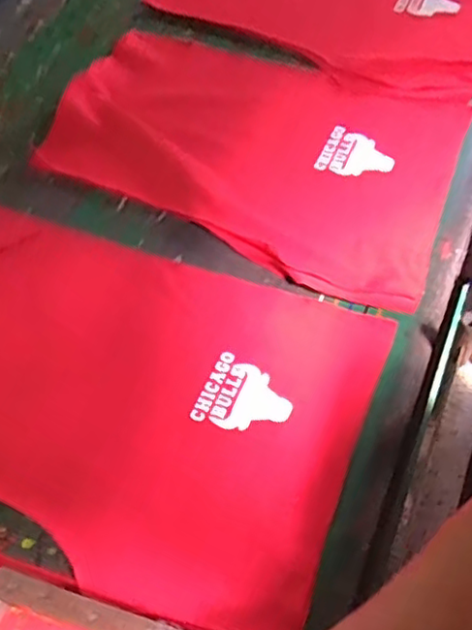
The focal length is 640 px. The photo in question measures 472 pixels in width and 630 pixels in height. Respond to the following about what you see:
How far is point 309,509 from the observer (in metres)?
0.542

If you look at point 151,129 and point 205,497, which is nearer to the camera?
point 205,497

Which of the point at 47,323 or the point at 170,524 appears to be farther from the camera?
the point at 47,323

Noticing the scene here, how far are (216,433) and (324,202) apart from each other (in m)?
0.315

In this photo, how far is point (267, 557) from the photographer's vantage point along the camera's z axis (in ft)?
1.665

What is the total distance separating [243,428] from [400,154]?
42.5 centimetres

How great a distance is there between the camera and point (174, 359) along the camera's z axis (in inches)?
24.96

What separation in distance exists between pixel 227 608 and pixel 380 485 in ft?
0.578

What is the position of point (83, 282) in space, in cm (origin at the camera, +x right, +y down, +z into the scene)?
(-15.3, -2.7, 67.5)

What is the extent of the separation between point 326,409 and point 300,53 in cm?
53.8

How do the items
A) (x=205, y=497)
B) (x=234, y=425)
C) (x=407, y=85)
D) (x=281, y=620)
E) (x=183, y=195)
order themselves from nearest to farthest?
(x=281, y=620)
(x=205, y=497)
(x=234, y=425)
(x=183, y=195)
(x=407, y=85)

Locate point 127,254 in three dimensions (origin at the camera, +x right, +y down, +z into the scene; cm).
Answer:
(-11.5, -5.8, 72.0)

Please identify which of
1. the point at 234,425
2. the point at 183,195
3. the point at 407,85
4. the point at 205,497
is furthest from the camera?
the point at 407,85

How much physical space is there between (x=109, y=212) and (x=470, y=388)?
434 mm

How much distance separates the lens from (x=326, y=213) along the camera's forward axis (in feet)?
2.452

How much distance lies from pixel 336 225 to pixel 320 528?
344mm

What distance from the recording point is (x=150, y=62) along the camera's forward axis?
3.010 ft

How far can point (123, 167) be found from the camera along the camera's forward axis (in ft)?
2.592

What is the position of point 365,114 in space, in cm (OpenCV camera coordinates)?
(16.0, -23.5, 85.1)

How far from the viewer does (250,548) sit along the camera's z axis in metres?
0.510

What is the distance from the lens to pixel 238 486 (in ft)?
1.794

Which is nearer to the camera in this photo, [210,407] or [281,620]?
[281,620]

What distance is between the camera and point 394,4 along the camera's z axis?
100.0 centimetres
